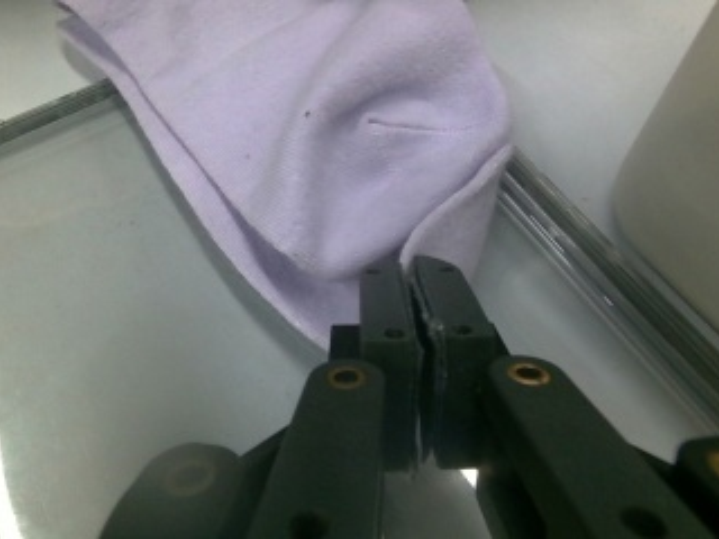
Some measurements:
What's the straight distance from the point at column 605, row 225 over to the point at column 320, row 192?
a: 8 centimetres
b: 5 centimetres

a

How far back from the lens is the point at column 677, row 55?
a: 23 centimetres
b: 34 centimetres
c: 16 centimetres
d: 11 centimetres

c

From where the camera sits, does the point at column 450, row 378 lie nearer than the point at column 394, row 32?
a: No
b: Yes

b

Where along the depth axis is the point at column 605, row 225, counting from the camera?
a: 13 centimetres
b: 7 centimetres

a

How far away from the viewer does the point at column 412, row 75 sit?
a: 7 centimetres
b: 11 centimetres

b

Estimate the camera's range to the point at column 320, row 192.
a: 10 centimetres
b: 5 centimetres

a

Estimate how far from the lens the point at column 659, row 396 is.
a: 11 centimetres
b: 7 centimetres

a

